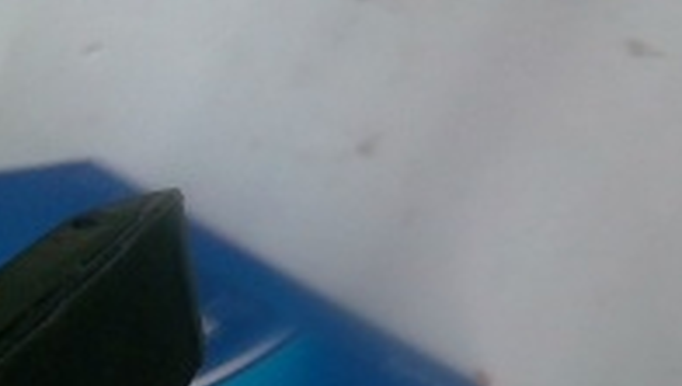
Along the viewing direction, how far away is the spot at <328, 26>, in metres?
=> About 0.388 m.
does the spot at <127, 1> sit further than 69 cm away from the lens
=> No.
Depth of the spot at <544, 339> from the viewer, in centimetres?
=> About 37.9 cm.
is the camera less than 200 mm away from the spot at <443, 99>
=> No.
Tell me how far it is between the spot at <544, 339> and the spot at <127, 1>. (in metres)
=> About 0.278 m.
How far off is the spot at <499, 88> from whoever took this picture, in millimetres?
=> About 367 mm.
